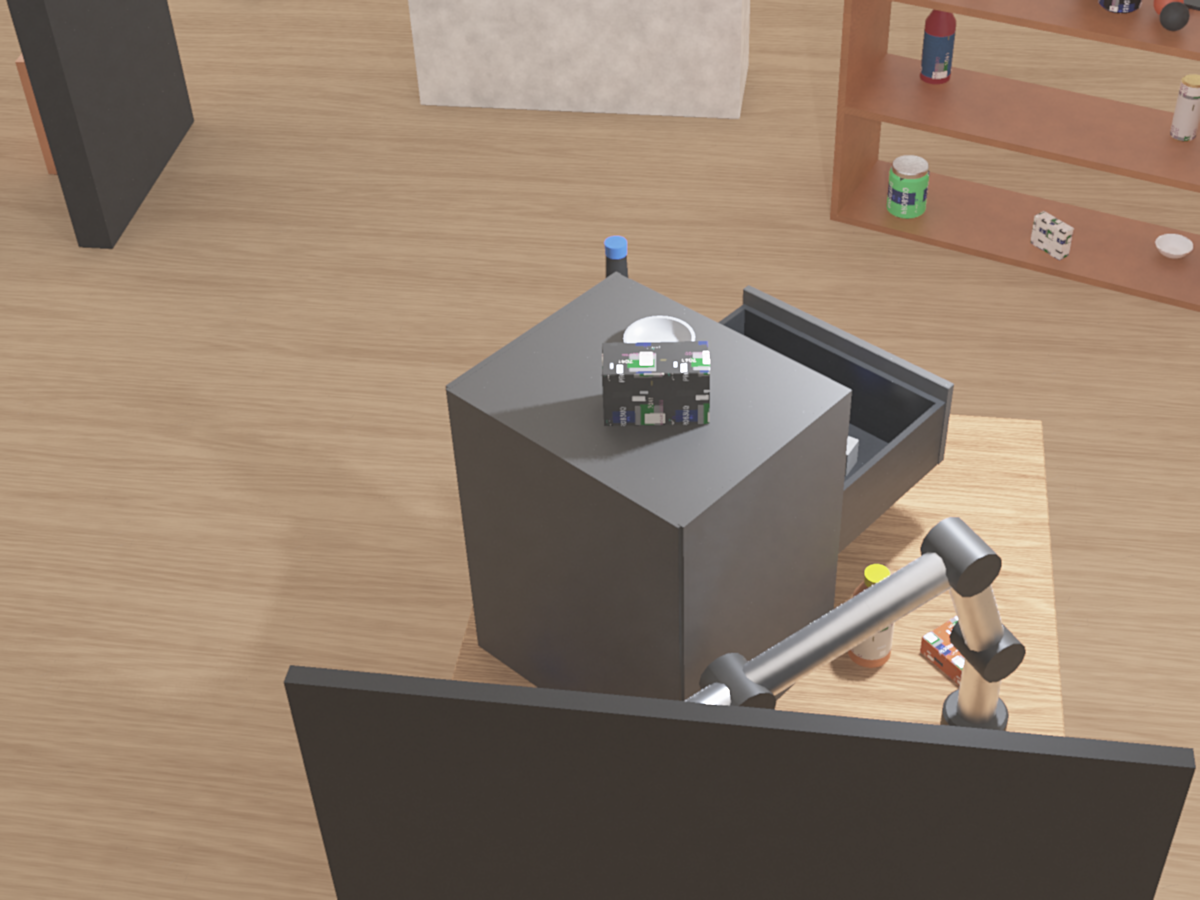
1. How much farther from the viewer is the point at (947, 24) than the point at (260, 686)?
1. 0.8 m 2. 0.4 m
1
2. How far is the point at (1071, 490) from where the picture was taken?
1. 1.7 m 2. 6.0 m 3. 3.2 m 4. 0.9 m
3
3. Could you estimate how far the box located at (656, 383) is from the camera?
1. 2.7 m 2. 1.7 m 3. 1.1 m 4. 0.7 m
2
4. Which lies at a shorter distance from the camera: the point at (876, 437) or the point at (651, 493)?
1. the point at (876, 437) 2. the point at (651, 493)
2
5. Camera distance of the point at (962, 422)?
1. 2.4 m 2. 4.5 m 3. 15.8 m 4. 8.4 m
1
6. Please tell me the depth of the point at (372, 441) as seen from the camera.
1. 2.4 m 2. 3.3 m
2
